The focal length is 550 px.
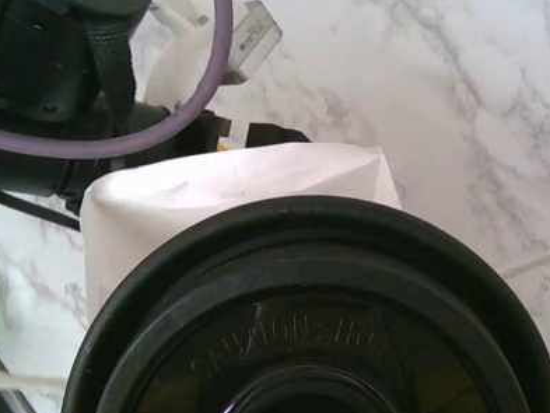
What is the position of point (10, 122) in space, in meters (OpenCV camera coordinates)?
(-0.103, -0.033, 0.225)

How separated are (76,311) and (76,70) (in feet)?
1.053

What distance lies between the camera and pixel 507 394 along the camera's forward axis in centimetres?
7.7

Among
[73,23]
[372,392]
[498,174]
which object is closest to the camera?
[372,392]

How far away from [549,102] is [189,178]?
0.394 metres

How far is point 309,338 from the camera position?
80 mm

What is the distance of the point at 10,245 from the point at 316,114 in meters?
0.303

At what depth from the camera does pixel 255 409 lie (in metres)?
0.078

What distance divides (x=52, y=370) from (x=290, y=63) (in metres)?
0.348

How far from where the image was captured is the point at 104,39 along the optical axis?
199 millimetres

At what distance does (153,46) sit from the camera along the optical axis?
0.567m

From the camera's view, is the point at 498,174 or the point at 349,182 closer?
the point at 349,182

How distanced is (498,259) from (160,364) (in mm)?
415

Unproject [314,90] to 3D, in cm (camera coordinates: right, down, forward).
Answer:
(3.7, -10.8, 52.4)

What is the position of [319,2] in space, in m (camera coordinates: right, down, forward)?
(0.045, -0.201, 0.559)

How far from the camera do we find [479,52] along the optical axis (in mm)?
514

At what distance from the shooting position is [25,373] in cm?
46.5

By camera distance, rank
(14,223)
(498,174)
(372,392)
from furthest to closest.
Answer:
(14,223) > (498,174) > (372,392)

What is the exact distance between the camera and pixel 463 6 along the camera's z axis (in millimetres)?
535

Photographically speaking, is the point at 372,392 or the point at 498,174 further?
the point at 498,174

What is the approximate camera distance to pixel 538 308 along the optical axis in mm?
426

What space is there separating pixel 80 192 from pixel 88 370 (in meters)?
0.188

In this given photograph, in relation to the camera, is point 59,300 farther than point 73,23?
Yes
